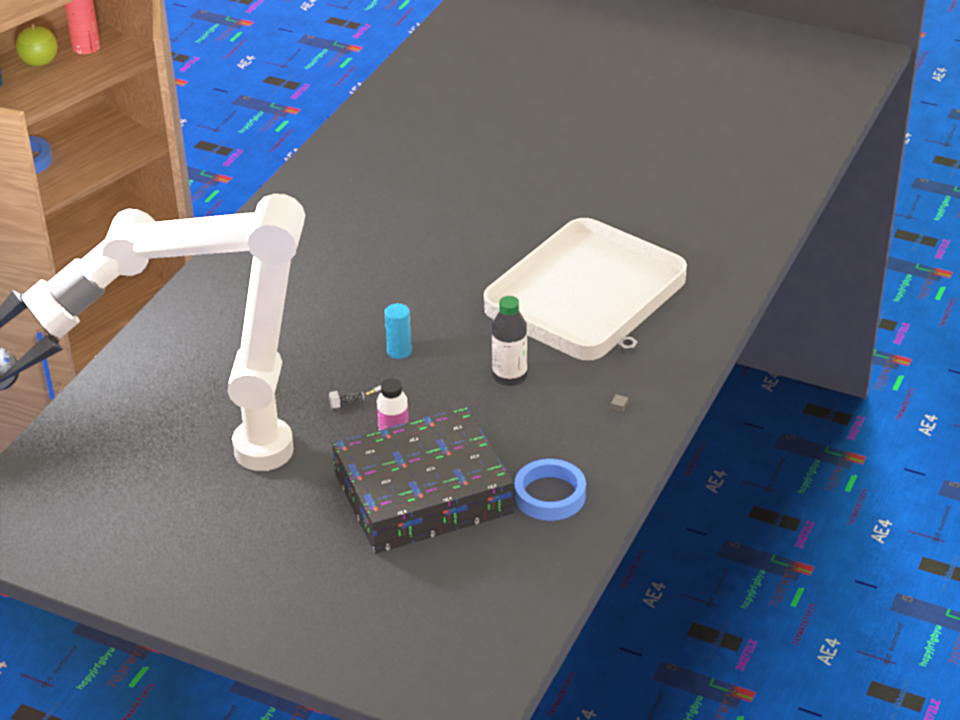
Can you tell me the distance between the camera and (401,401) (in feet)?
8.920

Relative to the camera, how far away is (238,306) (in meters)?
3.010

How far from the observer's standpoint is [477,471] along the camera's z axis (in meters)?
2.621

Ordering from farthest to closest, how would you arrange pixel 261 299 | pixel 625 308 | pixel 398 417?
pixel 625 308
pixel 398 417
pixel 261 299

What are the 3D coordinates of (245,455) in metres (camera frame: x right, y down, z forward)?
(-0.331, 0.135, 2.701)

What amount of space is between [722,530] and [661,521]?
0.123 metres

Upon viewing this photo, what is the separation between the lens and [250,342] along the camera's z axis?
258.8 cm

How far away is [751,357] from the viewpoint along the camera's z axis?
13.797 feet

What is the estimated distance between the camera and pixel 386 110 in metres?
3.444

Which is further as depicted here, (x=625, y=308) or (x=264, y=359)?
(x=625, y=308)

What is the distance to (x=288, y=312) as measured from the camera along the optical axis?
2.997 m

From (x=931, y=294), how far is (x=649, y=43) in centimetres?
116.6

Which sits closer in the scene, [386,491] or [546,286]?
[386,491]

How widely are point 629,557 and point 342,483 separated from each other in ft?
4.024

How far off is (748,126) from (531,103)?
391 mm

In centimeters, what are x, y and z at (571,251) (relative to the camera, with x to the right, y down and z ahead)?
(14.8, -17.6, 310.2)

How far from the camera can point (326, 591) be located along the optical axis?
253.5 cm

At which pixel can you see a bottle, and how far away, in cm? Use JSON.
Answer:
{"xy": [391, 404], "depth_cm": 271.4}
